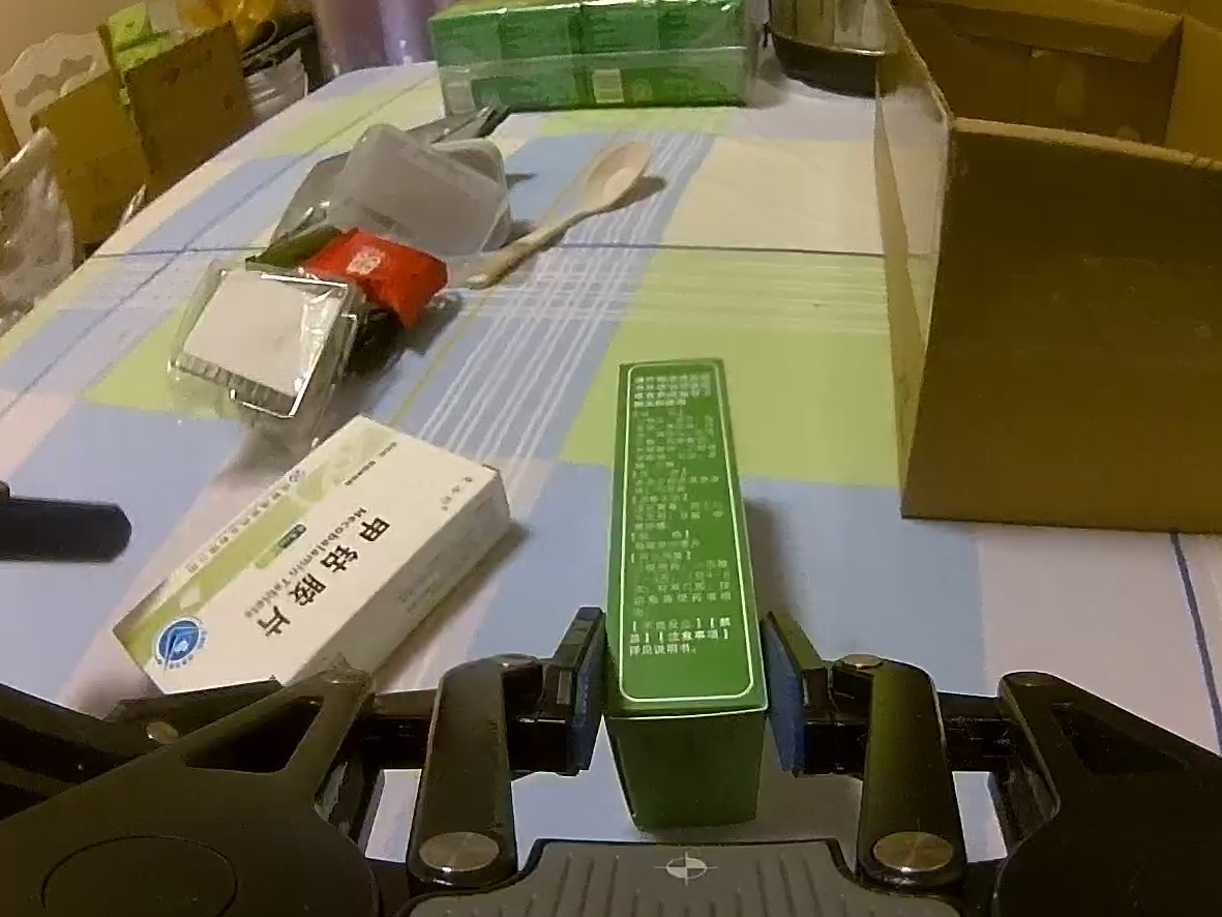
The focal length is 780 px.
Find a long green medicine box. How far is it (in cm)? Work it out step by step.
Pixel: (684, 644)
Edges: (608, 594), (753, 594)
Span in the image = 753 - 608 = 145 px
Physical span ≈ 2.6 cm
Depth = focal length * physical span / span in the image = 780 * 2.6 / 145 = 14.0 cm
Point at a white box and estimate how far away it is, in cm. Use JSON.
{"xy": [338, 560], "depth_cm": 20.5}
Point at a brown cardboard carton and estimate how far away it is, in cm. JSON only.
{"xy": [1179, 294], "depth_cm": 17.0}
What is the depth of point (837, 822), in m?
0.16
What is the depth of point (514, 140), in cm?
54.1
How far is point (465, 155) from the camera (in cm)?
37.4
